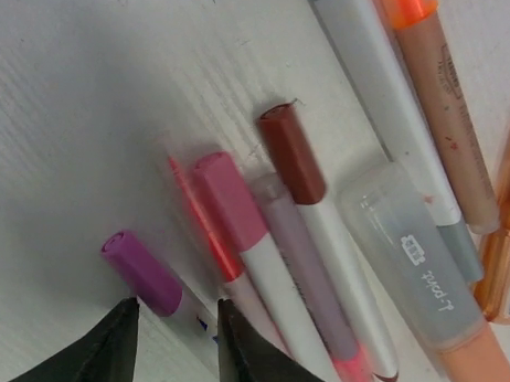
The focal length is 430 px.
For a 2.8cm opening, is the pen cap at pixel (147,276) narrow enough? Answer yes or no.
Yes.
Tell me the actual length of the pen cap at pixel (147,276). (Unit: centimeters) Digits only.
3.2
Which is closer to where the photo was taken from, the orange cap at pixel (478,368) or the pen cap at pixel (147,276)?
pen cap
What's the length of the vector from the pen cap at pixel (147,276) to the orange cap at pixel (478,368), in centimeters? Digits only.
13.6
